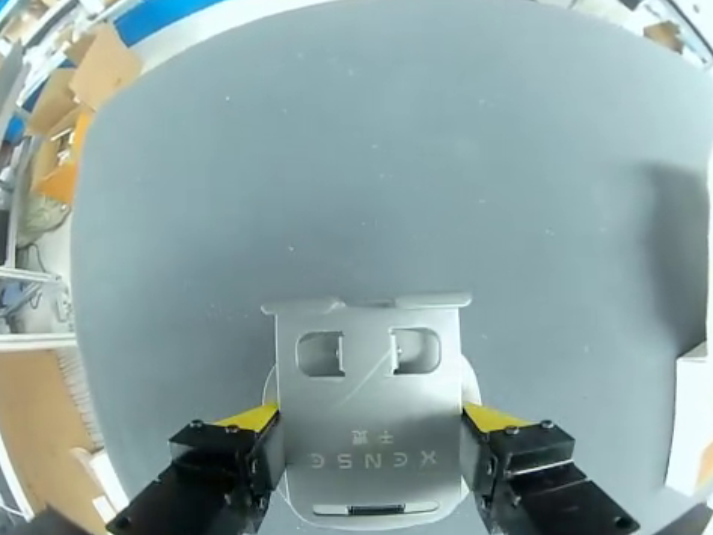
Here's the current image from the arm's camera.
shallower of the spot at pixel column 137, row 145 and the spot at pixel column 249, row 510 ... the spot at pixel column 249, row 510
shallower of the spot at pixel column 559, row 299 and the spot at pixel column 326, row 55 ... the spot at pixel column 559, row 299
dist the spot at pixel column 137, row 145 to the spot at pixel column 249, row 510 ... 28.9 centimeters
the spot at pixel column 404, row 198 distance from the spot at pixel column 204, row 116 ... 17.7 centimeters
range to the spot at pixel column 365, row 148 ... 20.6 centimeters
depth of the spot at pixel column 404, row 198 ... 19.9 centimeters
